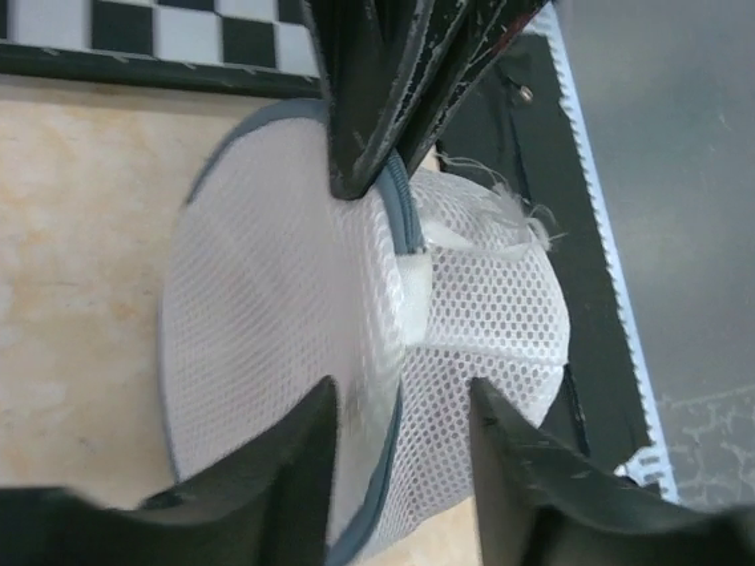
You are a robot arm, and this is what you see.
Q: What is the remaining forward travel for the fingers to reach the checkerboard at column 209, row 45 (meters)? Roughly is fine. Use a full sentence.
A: In the gripper's forward direction, the gap from the tips to the checkerboard at column 209, row 45 measures 0.27 meters.
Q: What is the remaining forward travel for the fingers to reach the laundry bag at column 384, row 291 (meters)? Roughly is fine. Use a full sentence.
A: In the gripper's forward direction, the gap from the tips to the laundry bag at column 384, row 291 measures 0.02 meters.
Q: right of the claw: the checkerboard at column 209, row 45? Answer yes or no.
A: no
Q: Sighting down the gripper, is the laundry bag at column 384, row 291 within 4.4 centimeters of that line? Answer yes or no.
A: yes
